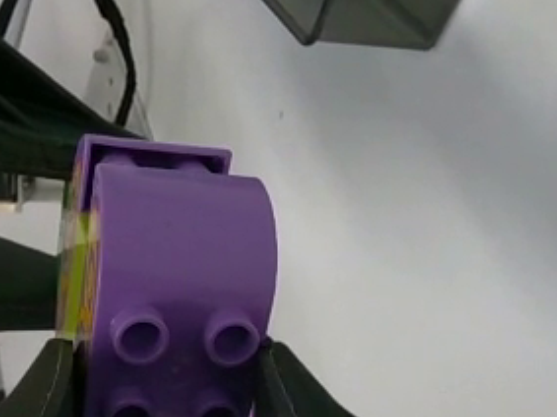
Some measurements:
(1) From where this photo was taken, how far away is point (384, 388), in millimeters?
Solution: 355 mm
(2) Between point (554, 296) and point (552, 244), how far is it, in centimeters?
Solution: 1.8 cm
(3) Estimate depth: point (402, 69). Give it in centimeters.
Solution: 35.1 cm
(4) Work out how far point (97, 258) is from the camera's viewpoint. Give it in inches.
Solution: 5.0 in
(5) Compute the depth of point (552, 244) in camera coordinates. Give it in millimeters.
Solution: 285 mm
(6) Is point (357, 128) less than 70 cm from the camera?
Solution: Yes
